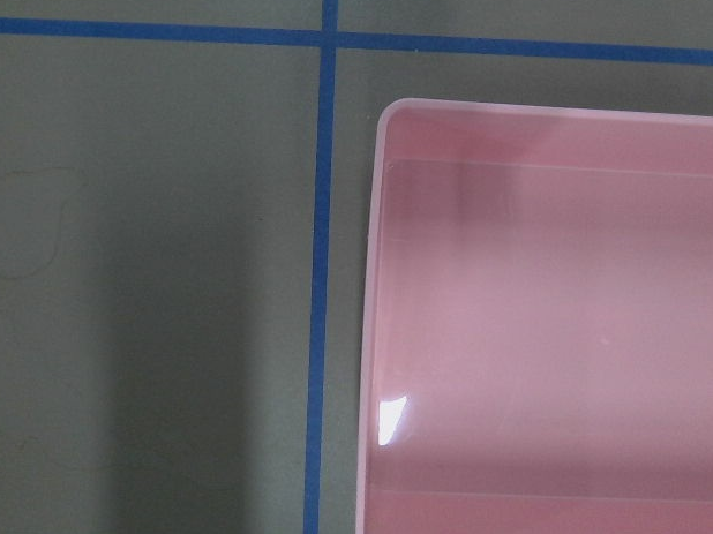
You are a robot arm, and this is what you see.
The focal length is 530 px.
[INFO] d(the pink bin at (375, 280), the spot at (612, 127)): 13.8 centimetres
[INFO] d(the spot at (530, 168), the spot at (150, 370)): 28.2 centimetres
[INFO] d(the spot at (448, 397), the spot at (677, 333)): 15.9 centimetres
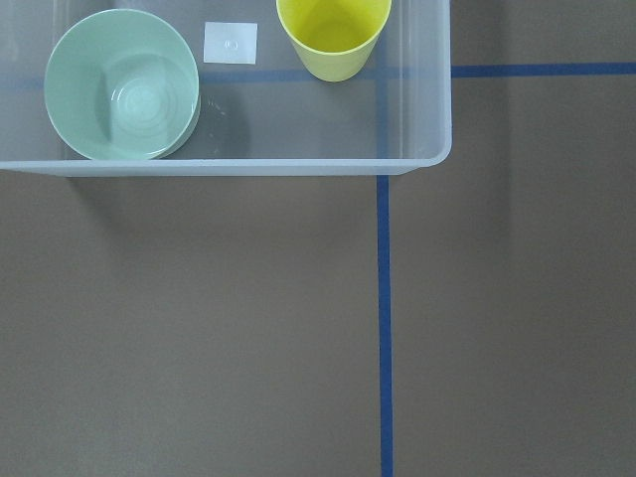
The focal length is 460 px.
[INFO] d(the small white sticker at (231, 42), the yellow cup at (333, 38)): 8.7 centimetres
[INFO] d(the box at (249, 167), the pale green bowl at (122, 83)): 16.8 centimetres
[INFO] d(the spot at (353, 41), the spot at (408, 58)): 4.9 centimetres
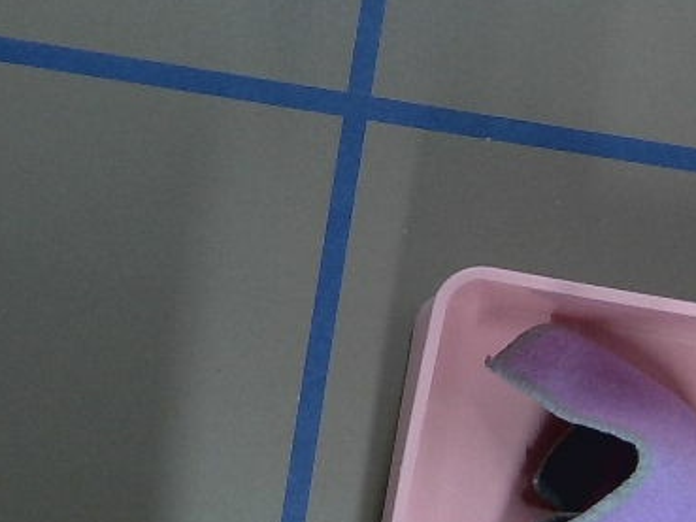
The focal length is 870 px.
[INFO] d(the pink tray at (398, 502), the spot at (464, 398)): 10.4 centimetres
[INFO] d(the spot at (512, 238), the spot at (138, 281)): 15.8 centimetres
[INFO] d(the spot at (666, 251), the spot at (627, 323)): 4.7 centimetres
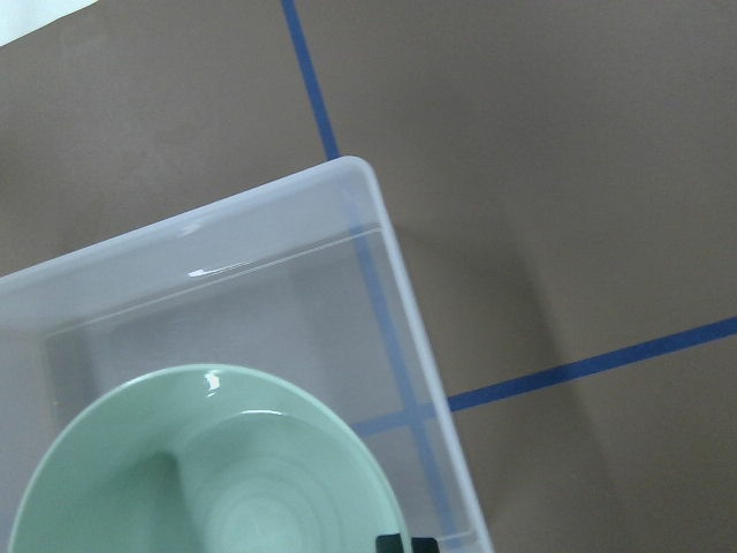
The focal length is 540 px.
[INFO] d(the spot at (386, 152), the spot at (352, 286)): 9.9 centimetres
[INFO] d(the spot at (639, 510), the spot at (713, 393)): 8.4 centimetres
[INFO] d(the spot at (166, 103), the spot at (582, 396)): 37.8 centimetres
